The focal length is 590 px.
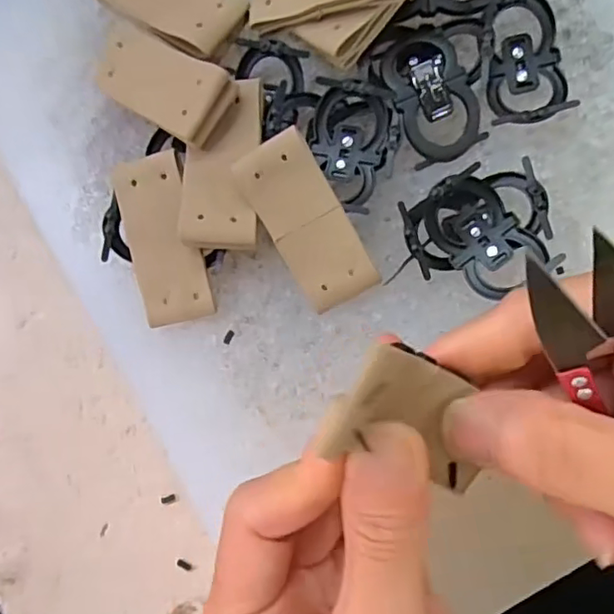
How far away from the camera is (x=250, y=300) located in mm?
224

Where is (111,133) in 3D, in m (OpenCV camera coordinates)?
(-0.080, -0.071, 0.242)

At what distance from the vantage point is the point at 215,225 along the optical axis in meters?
0.207

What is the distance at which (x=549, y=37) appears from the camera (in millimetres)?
213

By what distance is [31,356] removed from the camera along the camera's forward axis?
0.846 ft

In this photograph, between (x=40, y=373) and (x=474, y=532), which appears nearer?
(x=474, y=532)

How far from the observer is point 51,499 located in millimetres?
247

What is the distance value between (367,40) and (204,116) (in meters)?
0.066

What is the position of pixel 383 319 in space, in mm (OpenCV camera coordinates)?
(28, 4, 214)

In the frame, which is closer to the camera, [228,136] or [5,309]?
[228,136]

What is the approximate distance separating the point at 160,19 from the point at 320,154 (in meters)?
0.085

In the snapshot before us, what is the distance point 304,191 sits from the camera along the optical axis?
0.666ft

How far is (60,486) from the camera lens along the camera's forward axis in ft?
0.813

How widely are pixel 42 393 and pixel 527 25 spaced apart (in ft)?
0.803

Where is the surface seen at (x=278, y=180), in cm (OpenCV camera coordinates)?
(-1.0, -4.3, 20.3)

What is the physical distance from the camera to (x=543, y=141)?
21.2 centimetres

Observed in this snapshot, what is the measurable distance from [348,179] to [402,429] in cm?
11.2

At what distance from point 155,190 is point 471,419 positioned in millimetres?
142

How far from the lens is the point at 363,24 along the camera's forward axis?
0.208 meters

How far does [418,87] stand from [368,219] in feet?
0.160

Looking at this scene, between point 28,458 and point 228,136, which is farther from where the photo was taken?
point 28,458
